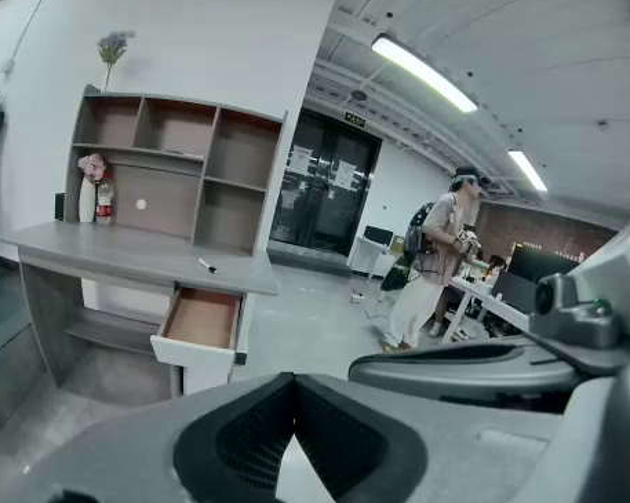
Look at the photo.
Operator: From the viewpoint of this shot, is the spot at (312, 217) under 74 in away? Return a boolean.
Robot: false
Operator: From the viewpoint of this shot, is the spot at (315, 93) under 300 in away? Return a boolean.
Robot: true
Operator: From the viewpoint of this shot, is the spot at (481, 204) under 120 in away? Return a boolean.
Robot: false
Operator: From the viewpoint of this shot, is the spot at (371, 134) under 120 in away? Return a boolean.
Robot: false
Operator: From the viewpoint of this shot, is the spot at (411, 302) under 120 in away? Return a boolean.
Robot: true
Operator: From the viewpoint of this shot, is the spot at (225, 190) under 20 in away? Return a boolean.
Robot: false
